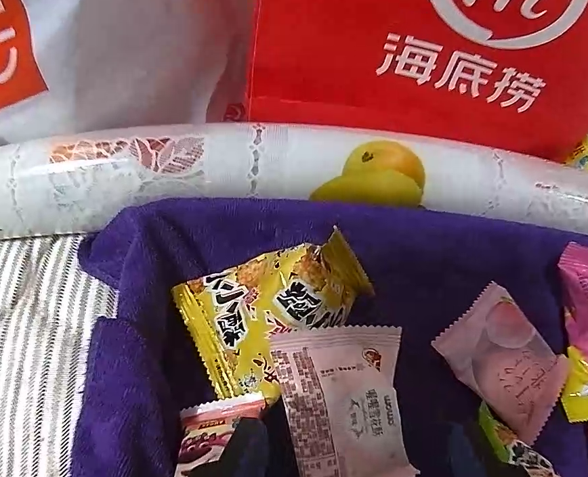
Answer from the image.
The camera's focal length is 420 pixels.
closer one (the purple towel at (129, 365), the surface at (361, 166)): purple towel at (129, 365)
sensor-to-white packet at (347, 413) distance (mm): 143
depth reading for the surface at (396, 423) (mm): 146
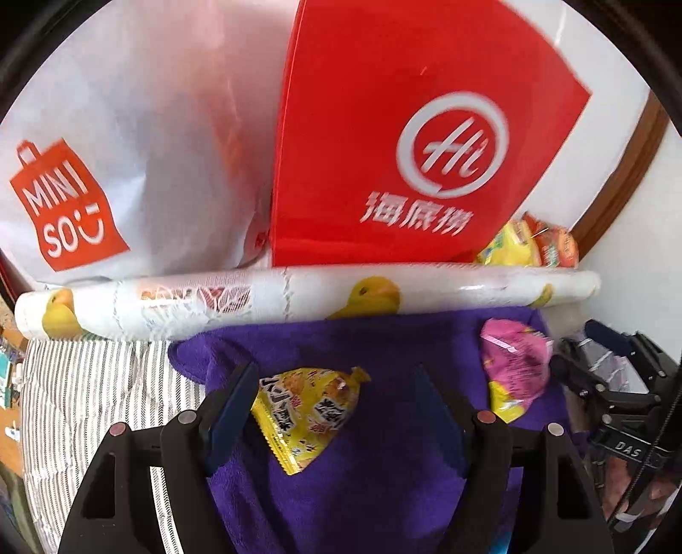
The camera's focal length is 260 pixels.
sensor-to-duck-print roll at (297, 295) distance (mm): 164
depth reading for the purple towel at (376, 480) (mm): 155
